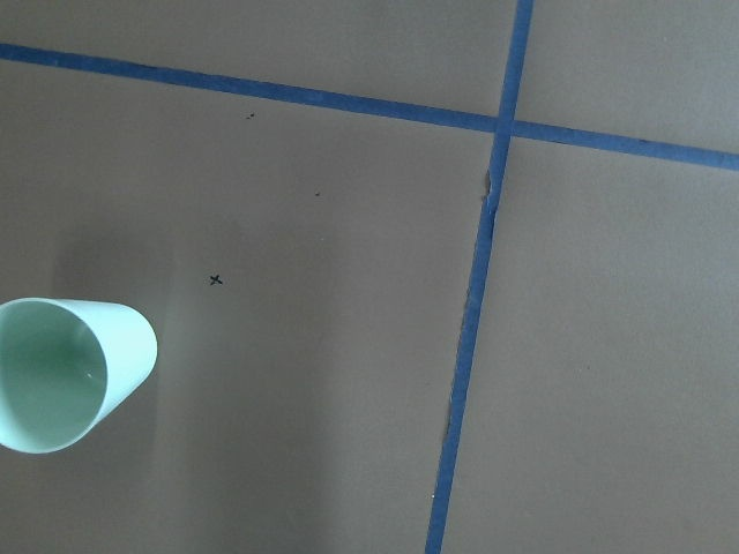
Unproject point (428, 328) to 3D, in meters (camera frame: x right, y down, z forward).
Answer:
(0.037, 0.034, 0.341)

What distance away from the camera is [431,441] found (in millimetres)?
344

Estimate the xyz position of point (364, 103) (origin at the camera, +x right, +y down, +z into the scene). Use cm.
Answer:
(-0.4, -10.8, 33.6)

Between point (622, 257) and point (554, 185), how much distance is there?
0.208 feet

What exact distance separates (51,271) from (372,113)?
0.751 ft

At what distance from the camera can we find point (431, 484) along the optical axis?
13.57 inches

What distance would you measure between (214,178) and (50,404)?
0.16 m

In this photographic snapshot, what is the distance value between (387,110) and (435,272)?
10.7 cm

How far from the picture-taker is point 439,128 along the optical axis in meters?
0.34

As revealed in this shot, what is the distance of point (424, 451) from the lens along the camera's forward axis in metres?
0.34

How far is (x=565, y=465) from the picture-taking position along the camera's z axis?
344mm

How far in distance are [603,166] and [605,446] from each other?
0.18 meters

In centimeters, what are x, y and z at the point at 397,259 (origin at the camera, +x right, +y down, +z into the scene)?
(1.7, -1.0, 34.0)

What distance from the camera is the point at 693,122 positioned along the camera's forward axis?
1.099ft

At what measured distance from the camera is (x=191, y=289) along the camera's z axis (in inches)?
13.46

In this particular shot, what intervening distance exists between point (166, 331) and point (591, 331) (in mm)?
272

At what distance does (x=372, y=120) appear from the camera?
0.34 meters

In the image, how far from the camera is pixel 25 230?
341mm
